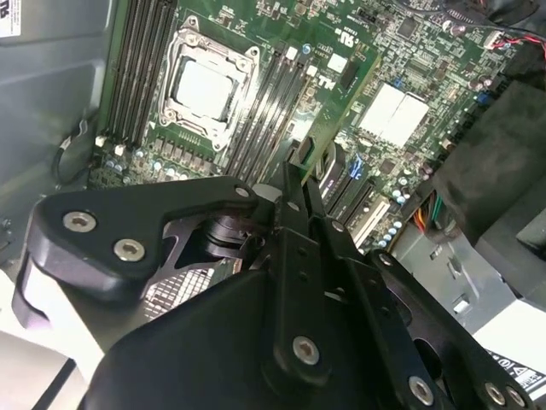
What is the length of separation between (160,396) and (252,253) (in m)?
0.06

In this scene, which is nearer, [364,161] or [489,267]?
[489,267]

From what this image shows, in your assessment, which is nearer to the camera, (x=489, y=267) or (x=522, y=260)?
(x=522, y=260)

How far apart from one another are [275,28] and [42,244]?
0.26 meters

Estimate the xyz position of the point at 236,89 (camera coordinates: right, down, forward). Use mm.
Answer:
(-31, -100, 296)

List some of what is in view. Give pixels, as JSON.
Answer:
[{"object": "green stick", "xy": [336, 112]}]

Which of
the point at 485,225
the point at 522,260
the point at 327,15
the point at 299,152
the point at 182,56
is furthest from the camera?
the point at 182,56

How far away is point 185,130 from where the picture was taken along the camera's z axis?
0.33 meters

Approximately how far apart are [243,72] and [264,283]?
24.2 centimetres

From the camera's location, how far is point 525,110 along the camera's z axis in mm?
223

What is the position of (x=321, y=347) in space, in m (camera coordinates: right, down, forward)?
(0.010, 0.028, 0.066)

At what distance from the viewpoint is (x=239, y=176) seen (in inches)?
13.44

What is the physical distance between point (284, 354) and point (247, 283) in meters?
0.03

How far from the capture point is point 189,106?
0.31 metres

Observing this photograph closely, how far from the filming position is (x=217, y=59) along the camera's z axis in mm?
284

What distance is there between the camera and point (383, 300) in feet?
0.29

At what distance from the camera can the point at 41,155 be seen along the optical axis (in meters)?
0.28

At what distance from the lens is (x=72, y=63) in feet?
0.86
